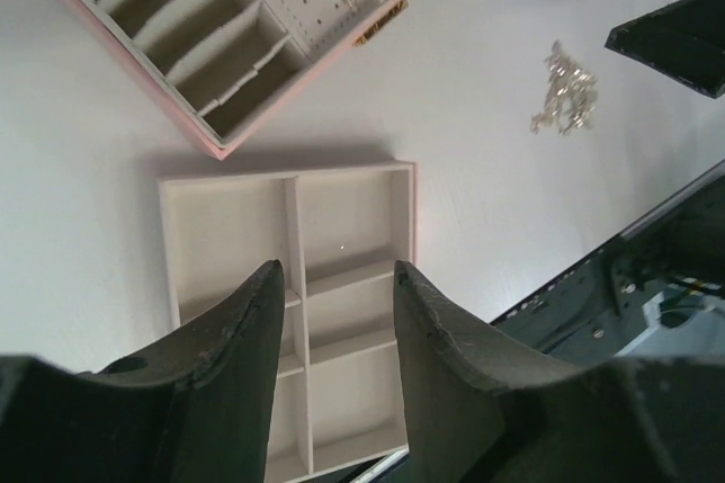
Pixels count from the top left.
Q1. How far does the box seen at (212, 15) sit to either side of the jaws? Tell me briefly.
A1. Roughly 6.2 cm left for the box seen at (212, 15).

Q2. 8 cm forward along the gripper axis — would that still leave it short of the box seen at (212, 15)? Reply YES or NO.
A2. YES

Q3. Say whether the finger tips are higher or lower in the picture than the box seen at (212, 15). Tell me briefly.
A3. The finger tips are lower in the picture.

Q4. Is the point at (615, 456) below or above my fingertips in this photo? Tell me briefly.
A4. In the photo, the point at (615, 456) is below the fingertips.

